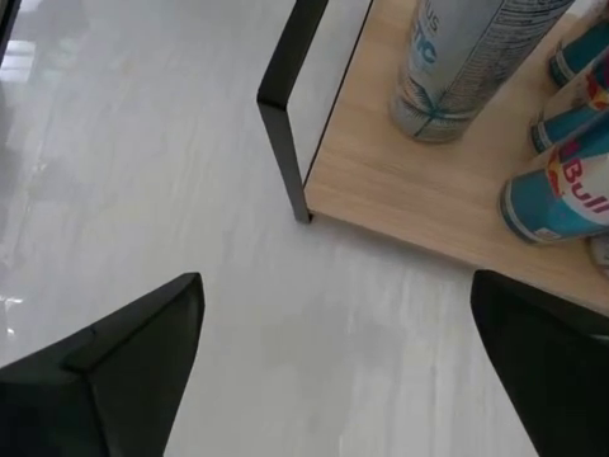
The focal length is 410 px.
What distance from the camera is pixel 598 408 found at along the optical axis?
0.069 meters

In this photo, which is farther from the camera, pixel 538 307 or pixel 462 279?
pixel 462 279

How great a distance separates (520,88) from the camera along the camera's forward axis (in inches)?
11.19

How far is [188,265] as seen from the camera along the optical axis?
0.310m

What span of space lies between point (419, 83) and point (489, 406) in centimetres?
21.8

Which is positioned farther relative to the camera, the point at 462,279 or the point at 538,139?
the point at 462,279

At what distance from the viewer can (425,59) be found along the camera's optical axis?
0.202 meters

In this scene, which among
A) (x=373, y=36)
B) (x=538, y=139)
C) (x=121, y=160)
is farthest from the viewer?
(x=121, y=160)

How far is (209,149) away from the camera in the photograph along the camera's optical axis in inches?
13.05

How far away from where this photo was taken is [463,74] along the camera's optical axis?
0.640 feet

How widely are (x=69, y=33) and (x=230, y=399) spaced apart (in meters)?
0.344

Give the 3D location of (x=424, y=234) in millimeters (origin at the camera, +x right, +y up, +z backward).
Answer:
(77, -4, -266)

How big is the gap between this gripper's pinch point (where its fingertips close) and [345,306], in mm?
195

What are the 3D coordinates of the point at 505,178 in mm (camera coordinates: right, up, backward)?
(133, 33, -271)

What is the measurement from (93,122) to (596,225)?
0.361 m

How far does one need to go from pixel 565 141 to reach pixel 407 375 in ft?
0.581

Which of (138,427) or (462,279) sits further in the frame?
(462,279)

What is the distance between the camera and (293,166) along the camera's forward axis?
0.196 metres

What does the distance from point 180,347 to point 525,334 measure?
7.4cm

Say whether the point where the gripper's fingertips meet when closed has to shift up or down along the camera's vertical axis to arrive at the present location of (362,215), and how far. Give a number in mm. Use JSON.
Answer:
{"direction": "up", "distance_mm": 28}

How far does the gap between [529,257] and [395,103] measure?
0.129 m

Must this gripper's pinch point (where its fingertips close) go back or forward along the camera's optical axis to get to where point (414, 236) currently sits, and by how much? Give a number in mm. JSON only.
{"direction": "forward", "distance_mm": 157}

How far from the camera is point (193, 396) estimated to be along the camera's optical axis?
289 mm

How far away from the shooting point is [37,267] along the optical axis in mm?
315

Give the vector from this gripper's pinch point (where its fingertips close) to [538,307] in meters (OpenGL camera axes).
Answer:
(0.038, 0.003, 0.027)

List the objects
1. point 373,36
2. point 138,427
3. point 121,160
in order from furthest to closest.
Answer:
point 121,160 → point 373,36 → point 138,427

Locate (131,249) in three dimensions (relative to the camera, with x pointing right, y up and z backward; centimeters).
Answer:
(-13.4, -1.6, -31.5)
